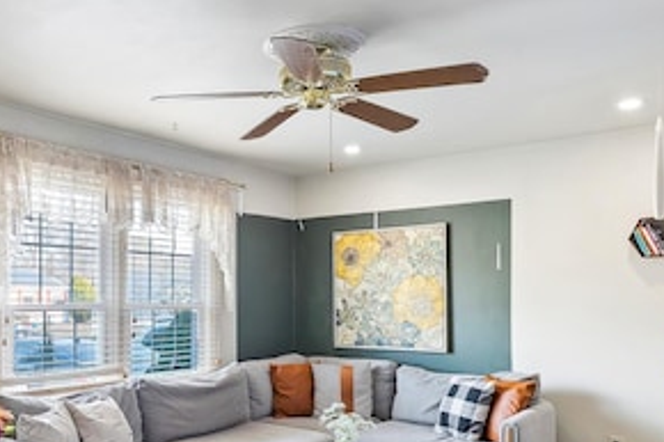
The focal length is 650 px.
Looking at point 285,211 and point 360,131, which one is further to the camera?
point 285,211

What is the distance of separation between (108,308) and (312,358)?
2.01 m

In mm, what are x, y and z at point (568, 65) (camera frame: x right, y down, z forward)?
(1047, -689, 3342)

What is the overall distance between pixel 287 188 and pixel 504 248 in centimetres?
191

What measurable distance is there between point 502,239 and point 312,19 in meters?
2.72

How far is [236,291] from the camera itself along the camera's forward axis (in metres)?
5.13

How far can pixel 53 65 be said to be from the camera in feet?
9.66

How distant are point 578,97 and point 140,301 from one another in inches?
114

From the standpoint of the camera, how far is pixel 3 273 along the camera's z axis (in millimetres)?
3334

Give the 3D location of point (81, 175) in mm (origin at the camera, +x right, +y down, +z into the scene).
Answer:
(-1564, -283, 3862)

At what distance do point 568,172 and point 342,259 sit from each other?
180 cm

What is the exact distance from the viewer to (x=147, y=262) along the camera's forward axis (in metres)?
4.41

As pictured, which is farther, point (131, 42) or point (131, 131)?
point (131, 131)

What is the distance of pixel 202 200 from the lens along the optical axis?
4.78m

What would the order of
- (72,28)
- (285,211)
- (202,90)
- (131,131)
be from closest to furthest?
(72,28), (202,90), (131,131), (285,211)

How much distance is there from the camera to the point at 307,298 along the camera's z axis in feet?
18.8

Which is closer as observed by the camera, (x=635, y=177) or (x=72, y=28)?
(x=72, y=28)

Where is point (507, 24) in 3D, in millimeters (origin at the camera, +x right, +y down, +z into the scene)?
(651, -751, 2825)

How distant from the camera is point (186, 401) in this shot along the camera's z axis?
13.0ft

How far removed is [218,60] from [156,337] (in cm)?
223

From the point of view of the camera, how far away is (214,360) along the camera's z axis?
4867 mm

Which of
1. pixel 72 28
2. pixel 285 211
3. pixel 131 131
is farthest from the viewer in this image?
pixel 285 211

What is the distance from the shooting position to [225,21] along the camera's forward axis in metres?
2.62
